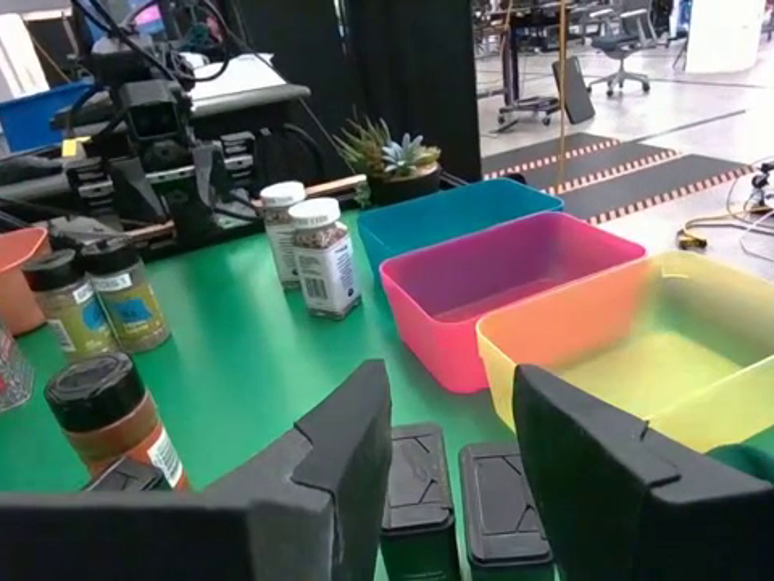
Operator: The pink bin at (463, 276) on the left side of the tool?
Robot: No
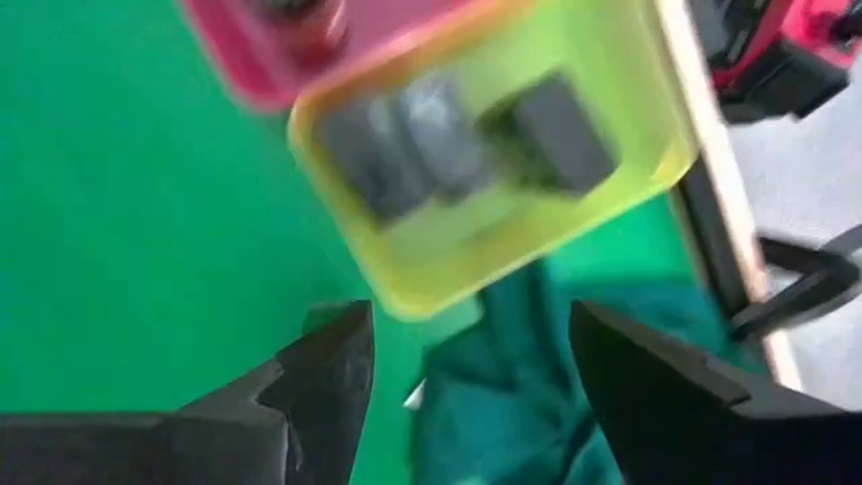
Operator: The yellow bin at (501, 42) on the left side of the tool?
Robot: No
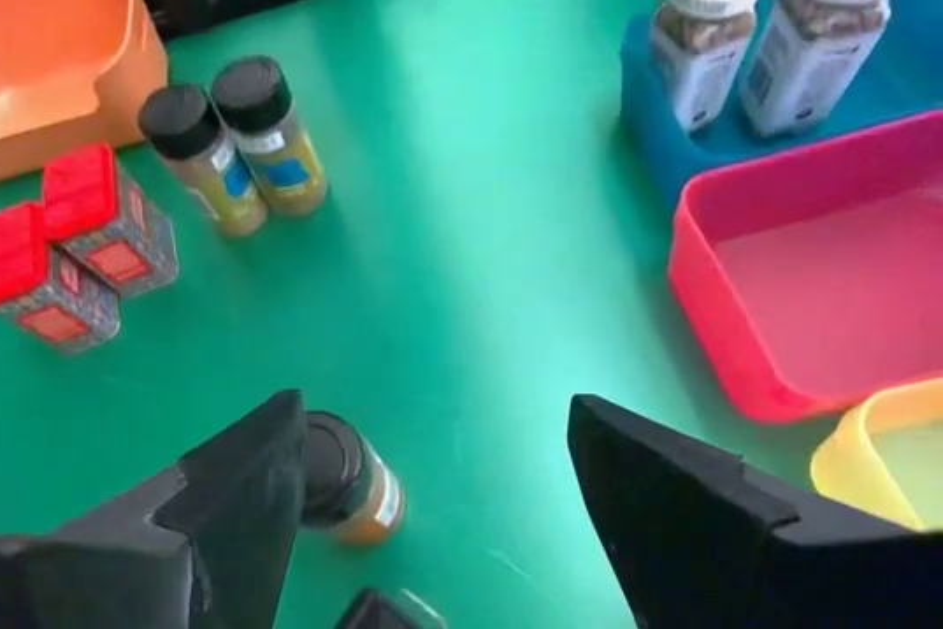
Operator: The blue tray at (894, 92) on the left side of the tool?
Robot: No
